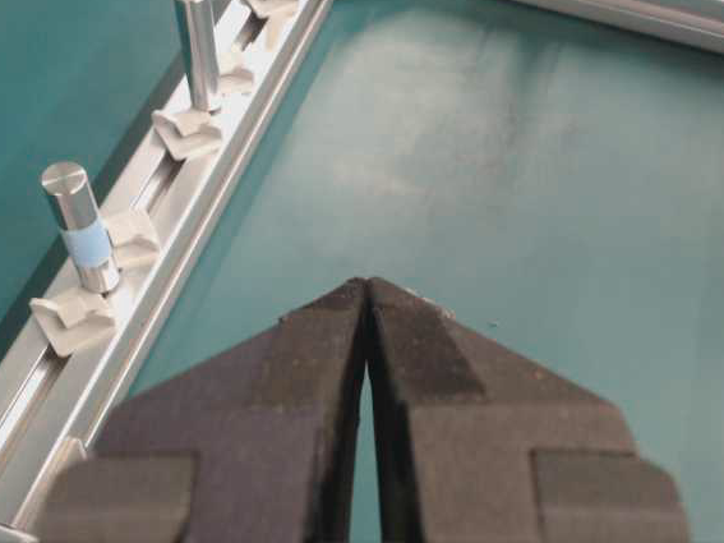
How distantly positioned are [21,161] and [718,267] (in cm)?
27.6

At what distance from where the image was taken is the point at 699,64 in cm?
37.4

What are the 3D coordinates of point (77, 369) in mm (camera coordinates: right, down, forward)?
(-86, 30, 243)

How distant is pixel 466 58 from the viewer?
1.203 ft

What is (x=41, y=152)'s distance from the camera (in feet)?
1.06

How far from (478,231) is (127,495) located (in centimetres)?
25.7

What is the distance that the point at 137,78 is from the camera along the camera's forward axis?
349 mm

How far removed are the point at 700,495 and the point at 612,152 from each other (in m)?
0.14

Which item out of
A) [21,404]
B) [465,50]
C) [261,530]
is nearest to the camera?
[261,530]

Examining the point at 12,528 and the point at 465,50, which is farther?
the point at 465,50

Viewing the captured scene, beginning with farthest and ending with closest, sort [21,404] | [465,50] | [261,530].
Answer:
[465,50] → [21,404] → [261,530]

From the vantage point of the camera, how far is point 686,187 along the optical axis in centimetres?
33.3

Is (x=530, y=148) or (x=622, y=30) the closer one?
(x=530, y=148)

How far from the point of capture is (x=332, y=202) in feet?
1.04

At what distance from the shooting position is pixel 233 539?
65mm

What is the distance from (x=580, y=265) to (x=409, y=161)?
7.9cm

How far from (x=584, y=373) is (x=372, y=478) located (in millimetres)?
84

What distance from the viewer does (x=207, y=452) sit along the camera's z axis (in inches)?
2.91

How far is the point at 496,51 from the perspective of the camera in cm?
37.0

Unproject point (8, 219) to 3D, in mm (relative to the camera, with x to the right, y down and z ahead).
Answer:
(-135, -20, 305)

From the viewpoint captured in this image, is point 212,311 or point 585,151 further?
point 585,151

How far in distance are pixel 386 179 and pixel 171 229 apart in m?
0.09

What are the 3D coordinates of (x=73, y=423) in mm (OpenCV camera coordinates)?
(-85, 45, 236)
